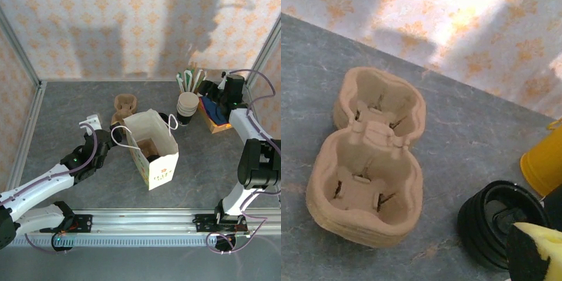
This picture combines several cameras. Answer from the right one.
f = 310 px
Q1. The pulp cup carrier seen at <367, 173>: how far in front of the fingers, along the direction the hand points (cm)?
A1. 20.6 centimetres

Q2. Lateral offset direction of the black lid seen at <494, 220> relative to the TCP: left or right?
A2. Right

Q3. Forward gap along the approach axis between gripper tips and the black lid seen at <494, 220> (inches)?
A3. 7.6 inches

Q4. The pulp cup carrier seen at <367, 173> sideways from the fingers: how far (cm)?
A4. Left 1.7 centimetres

